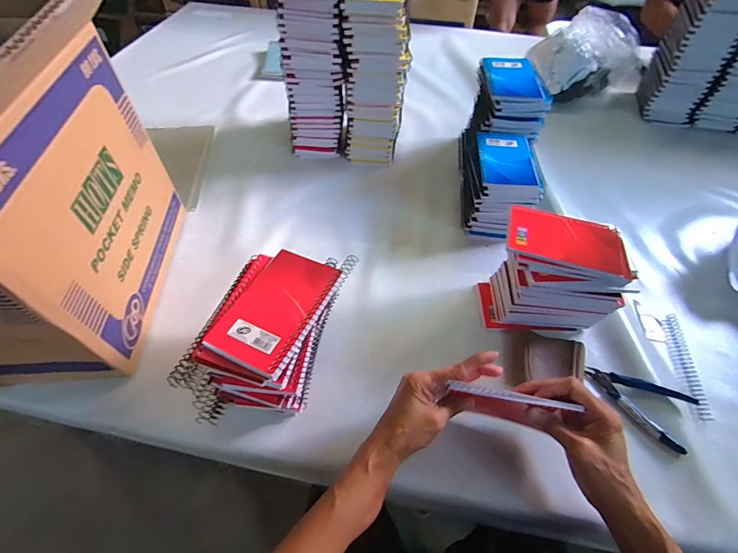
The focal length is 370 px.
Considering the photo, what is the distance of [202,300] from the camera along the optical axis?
0.54m

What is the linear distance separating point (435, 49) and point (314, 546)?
1.21 m

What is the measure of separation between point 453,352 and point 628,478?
220 mm

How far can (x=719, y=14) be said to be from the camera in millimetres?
693

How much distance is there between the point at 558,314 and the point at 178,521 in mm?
1230

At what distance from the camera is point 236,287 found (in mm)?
388

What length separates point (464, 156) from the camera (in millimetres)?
763

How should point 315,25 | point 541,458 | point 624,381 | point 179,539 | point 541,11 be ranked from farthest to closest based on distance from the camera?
point 541,11 → point 179,539 → point 315,25 → point 624,381 → point 541,458

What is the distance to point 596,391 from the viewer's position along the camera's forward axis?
471 millimetres

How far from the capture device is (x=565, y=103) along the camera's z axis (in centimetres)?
90.6

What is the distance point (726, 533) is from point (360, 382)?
421 mm

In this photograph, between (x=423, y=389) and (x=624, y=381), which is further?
(x=624, y=381)

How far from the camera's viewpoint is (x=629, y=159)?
846 millimetres

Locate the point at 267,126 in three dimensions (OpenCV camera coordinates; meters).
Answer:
(-0.216, -0.319, 0.777)

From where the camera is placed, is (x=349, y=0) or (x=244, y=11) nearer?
(x=349, y=0)

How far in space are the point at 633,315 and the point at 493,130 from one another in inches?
14.38

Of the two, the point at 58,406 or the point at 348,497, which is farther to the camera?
the point at 58,406

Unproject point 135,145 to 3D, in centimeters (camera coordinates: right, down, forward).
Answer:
(-30.8, -17.3, 48.3)

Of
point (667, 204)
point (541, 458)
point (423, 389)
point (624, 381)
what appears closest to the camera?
point (423, 389)

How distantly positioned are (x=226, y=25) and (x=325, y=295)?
1.16 meters

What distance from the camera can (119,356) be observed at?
1.425ft

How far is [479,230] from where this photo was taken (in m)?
0.62

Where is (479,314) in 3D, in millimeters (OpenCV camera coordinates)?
(162, 56, 536)
